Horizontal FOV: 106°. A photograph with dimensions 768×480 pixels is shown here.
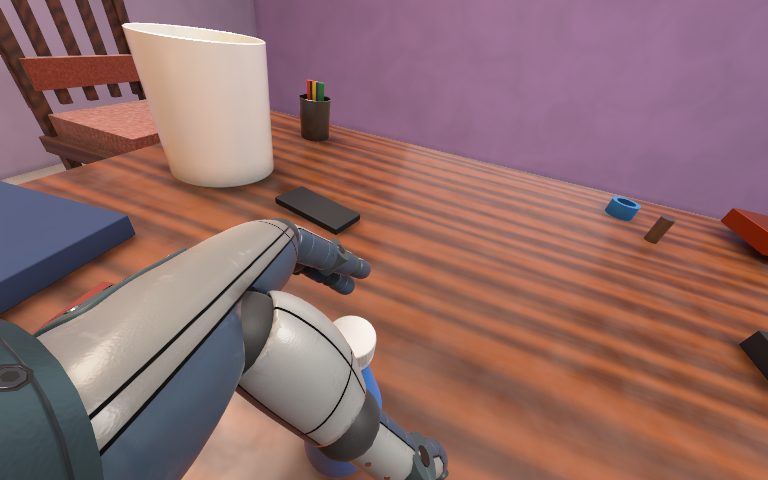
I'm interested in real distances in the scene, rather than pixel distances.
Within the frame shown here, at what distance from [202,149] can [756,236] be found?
0.998 meters

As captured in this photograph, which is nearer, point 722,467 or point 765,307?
point 722,467

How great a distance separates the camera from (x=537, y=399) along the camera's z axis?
0.272m

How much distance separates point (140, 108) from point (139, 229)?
4.229 feet

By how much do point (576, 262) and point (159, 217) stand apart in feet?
2.050

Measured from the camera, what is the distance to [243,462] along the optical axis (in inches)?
8.08

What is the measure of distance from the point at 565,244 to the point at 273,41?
3693 millimetres

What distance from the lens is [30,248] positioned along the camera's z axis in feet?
0.965

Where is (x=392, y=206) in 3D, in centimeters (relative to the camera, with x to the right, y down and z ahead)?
(1.5, -6.0, 52.6)

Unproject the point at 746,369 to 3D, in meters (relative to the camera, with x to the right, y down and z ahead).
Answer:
(0.416, 0.149, 0.336)

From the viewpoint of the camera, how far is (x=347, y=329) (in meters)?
0.151

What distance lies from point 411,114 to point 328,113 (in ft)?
8.572

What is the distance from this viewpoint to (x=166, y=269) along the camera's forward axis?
0.071 metres

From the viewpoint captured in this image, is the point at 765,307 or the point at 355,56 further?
the point at 355,56

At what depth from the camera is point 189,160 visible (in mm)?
457

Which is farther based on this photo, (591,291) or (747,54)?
(747,54)

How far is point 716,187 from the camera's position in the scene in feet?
8.567

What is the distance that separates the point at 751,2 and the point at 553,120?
1293mm

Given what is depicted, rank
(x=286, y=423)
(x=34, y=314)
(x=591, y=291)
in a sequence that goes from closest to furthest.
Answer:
(x=286, y=423)
(x=34, y=314)
(x=591, y=291)

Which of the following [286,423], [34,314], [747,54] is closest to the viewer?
[286,423]

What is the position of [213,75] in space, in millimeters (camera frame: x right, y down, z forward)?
(-231, -223, 397)

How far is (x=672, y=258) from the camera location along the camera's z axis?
0.516 meters

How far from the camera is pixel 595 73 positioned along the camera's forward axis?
8.057 ft
